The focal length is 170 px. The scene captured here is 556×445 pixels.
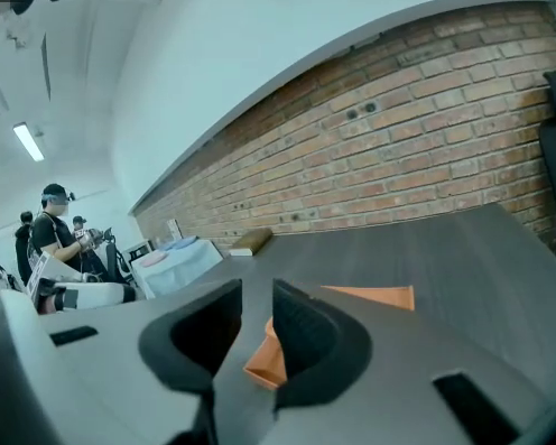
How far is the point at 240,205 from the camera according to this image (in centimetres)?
101.1

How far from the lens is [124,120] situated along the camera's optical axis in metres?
1.33

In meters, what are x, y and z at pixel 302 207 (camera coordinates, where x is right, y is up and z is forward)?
(0.114, 0.067, 0.790)

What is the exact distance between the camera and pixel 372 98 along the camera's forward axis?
453mm

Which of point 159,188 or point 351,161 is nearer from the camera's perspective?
point 351,161

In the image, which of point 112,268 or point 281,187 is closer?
point 281,187

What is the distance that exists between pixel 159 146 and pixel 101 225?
339.6 cm

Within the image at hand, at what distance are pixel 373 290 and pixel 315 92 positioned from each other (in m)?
0.67

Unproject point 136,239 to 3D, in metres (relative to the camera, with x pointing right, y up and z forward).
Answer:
(-3.233, -0.492, 3.124)

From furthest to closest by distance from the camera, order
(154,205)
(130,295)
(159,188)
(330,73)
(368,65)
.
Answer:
(154,205)
(159,188)
(330,73)
(368,65)
(130,295)

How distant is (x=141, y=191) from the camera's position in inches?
65.94

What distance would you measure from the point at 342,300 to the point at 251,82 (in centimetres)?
72.8

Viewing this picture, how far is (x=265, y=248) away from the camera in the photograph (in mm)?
835

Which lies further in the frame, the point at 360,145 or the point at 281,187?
the point at 281,187

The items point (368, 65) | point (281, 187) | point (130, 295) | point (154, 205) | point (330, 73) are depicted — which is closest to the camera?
point (130, 295)

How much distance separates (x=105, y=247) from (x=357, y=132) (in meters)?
3.22

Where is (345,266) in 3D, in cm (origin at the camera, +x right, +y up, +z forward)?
(20.7, -13.5, 50.6)

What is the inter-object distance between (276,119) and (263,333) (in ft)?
2.54

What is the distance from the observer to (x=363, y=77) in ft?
1.42

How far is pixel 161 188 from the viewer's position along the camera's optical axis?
1602mm

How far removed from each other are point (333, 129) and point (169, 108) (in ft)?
3.39

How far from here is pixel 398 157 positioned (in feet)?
1.65

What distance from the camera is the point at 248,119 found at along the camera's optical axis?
0.72m
